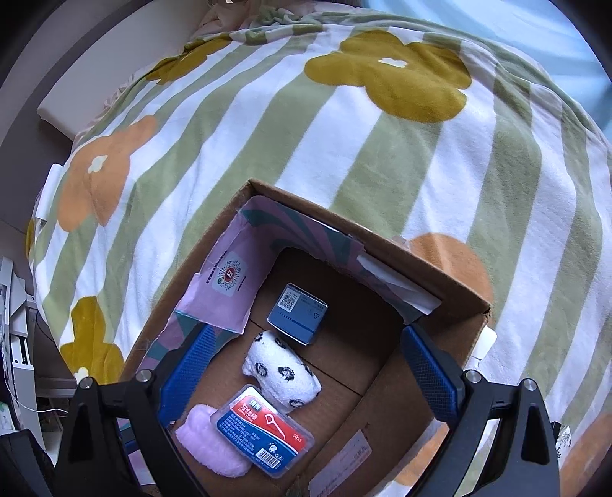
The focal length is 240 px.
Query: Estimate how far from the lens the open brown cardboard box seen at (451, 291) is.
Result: 0.106 meters.
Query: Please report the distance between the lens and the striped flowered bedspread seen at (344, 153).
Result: 0.224 meters.
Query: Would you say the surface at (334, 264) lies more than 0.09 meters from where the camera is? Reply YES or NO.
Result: YES.
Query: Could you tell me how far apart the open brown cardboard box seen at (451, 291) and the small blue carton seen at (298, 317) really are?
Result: 0.109 meters.
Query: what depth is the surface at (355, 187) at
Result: 0.218 meters.
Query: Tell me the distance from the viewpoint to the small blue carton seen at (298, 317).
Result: 0.171 meters.
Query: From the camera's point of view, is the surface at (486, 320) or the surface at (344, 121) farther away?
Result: The surface at (344, 121).
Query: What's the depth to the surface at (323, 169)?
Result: 0.228 meters.
